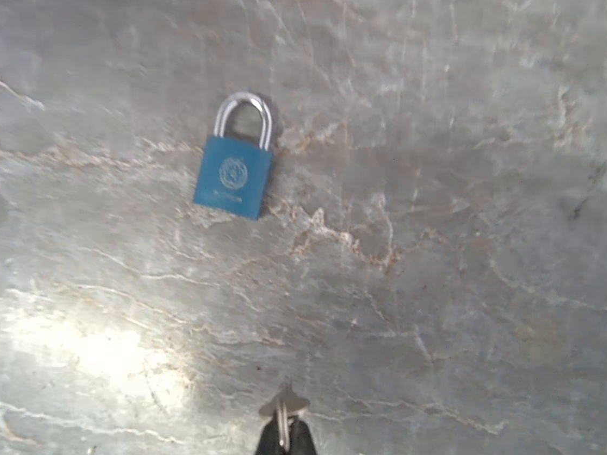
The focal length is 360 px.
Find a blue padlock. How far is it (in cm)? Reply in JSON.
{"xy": [235, 164], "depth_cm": 13.0}
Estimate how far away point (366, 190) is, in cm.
14.4
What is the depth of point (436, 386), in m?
0.15
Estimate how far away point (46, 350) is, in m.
0.14
